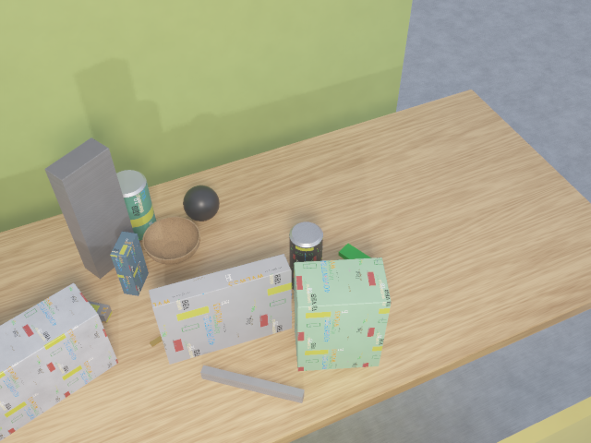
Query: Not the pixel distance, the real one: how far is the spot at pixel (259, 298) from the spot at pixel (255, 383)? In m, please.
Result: 0.127 m
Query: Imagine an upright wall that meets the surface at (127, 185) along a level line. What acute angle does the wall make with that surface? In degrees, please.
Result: 90°
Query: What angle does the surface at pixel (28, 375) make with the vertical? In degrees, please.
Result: 0°
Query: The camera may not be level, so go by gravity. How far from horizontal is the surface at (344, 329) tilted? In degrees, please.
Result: 90°
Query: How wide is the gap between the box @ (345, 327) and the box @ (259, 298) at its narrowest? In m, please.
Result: 0.004 m
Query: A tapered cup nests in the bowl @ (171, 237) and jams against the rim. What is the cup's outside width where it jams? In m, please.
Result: 0.095 m
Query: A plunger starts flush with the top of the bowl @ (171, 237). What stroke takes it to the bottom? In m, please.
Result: 0.035 m
